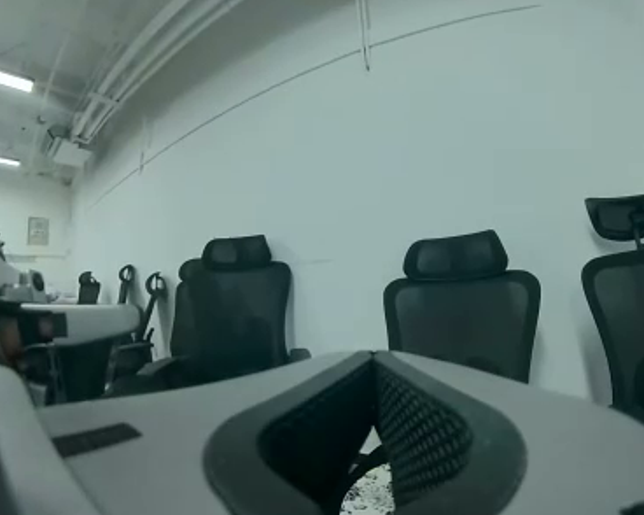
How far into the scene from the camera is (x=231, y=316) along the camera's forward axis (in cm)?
128.4

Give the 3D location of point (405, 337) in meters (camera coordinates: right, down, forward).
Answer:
(0.268, 0.271, 0.838)

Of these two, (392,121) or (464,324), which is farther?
(392,121)

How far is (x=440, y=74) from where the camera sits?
0.90m

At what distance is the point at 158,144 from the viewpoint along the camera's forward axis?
87.55 inches

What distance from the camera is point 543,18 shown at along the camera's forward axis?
2.004 ft

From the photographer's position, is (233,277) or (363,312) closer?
(363,312)

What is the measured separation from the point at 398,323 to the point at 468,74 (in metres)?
1.06

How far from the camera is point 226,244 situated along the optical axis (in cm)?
135.5

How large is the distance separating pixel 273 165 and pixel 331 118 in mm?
409

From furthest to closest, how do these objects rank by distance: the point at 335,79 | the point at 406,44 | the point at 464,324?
1. the point at 335,79
2. the point at 406,44
3. the point at 464,324

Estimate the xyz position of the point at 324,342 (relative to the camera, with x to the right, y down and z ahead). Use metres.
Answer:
(0.005, 0.401, 1.246)

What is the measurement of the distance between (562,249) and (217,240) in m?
1.52

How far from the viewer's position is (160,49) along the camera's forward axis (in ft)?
5.12

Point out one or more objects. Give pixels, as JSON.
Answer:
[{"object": "cushion", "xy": [368, 508]}]

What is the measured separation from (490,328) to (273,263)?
1007 mm

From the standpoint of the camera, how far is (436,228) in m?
0.95

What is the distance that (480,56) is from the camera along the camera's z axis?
0.80 m
